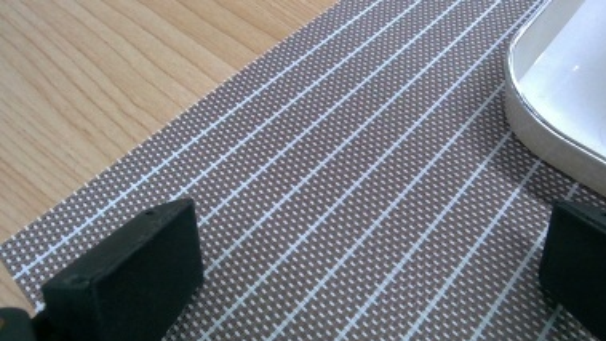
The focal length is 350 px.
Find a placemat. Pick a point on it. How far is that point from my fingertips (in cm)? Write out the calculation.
Where the fingertips would meet: at (365, 211), depth ≈ 11.2 cm
Placemat: at (344, 208), depth ≈ 10.4 cm
Ahead = object depth - fingertip depth = 10.4 - 11.2 = -0.8 cm
Right of the fingertips ≈ -0.7 cm
Down from the fingertips ≈ -0.1 cm
Straight-line distance = sqrt(ahead^2 + right^2 + down^2) = sqrt((-0.8)^2 + (-0.7)^2 + (-0.1)^2) = 1.1 cm
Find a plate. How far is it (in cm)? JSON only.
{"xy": [592, 104], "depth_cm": 11.8}
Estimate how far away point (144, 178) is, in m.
0.109
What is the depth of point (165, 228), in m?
0.070
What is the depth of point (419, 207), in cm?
10.4
